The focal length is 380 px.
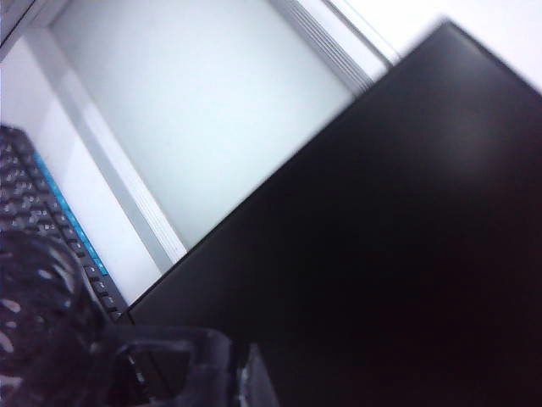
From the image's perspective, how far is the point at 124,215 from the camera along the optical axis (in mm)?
432

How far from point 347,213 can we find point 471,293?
7.8 centimetres

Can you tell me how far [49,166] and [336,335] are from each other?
417mm

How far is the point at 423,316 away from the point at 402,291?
0.02 meters

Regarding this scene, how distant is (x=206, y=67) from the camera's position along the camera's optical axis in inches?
16.33

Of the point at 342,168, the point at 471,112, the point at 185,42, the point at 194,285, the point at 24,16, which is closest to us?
the point at 471,112

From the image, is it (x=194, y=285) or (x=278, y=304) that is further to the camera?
(x=194, y=285)

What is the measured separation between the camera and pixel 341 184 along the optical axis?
23.8 cm

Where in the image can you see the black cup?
[39,326]

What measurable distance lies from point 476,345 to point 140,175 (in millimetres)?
366

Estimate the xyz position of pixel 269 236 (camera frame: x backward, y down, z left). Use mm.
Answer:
(-255, 23, 4)

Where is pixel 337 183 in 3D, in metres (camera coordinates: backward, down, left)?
(-0.239, -0.012, -0.038)

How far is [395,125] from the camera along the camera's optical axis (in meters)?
0.23

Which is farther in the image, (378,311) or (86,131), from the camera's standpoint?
(86,131)

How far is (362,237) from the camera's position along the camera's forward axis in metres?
0.23

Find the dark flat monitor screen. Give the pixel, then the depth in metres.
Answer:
[381,255], 0.224 metres

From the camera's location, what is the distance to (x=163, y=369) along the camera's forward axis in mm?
282

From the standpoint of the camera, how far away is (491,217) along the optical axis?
0.20 m

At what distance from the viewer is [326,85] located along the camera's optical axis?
0.36m
